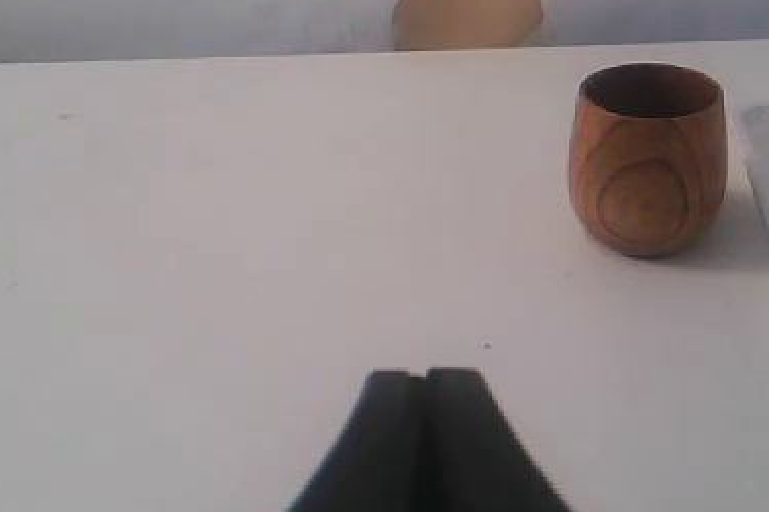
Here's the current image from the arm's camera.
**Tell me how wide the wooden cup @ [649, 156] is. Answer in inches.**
2.4 in

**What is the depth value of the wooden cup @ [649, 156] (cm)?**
38.8 cm

